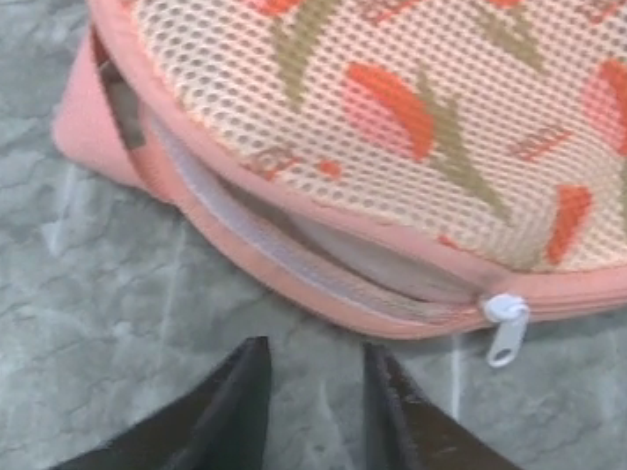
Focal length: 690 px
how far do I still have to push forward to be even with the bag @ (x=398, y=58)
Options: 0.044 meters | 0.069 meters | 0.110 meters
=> 0.069 meters
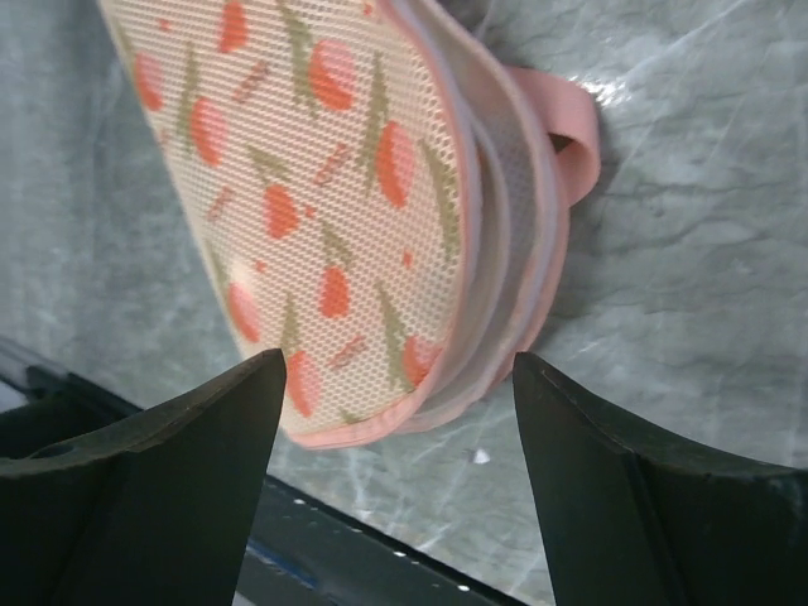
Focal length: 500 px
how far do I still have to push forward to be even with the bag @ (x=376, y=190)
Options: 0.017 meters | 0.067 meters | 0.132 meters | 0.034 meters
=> 0.067 meters
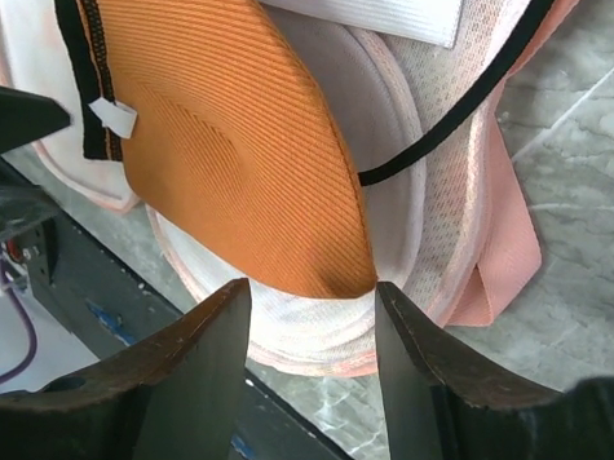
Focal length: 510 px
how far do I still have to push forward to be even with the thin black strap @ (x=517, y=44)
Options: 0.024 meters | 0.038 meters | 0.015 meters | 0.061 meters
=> 0.038 meters
